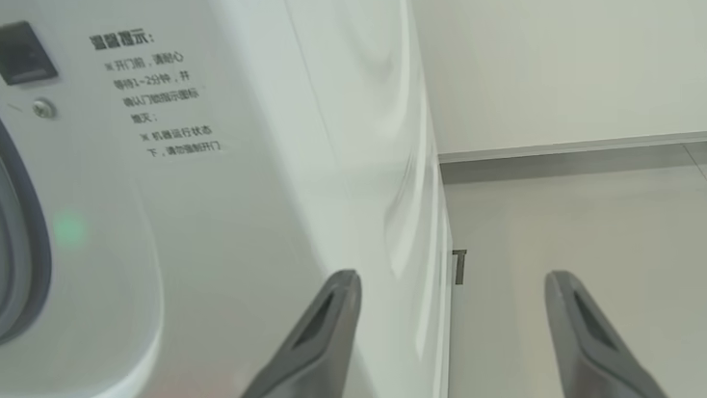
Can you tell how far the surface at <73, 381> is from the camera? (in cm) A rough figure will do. Estimated at 33 cm.
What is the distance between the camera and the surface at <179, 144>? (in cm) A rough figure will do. The camera is 19 cm from the surface at <179, 144>.
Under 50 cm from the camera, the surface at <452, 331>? no
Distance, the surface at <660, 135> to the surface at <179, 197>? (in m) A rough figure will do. 0.81 m or so.
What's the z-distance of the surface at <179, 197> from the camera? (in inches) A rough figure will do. 8 in, roughly.
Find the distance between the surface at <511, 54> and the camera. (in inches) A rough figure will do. Maybe 29 in.
